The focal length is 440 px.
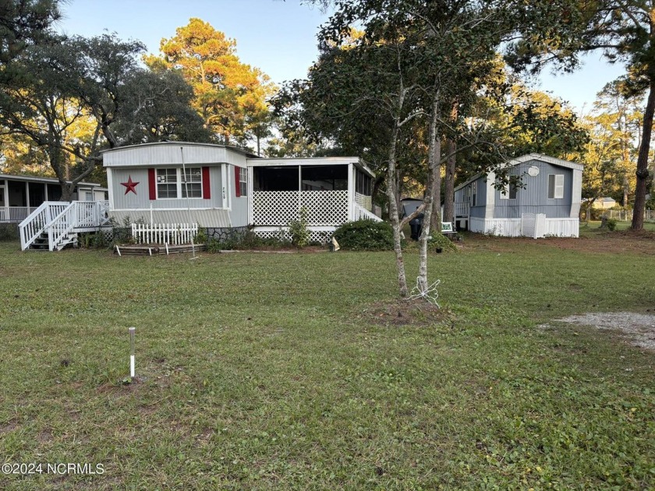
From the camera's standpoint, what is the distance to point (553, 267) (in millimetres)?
9734

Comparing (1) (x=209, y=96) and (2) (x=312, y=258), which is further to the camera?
(1) (x=209, y=96)

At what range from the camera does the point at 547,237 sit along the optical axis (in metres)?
18.3

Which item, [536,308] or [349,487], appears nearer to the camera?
[349,487]

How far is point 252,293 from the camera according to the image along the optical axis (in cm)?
696

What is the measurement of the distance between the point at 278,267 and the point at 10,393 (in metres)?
6.75

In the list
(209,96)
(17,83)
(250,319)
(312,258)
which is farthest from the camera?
(209,96)

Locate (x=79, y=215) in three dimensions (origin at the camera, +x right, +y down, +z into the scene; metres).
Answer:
(-8.31, -1.00, 14.64)

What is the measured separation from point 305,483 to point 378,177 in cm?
2379

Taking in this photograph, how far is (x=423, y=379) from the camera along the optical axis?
3.44 metres

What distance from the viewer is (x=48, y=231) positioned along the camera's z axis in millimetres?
13492

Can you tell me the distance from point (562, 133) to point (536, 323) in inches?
89.1

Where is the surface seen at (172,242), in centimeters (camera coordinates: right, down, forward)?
(-473, -8, 1337)

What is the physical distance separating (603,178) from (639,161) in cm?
1403

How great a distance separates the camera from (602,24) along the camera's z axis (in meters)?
11.9

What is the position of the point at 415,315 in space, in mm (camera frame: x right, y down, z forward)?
(1055, 839, 5266)

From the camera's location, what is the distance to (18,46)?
8.61m

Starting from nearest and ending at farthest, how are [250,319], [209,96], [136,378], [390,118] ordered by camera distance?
[136,378]
[250,319]
[390,118]
[209,96]

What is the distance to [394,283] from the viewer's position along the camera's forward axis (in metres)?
7.67

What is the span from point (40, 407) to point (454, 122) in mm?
5901

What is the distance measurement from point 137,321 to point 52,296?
245 centimetres

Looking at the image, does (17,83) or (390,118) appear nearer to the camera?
(390,118)

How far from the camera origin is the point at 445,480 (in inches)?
88.3
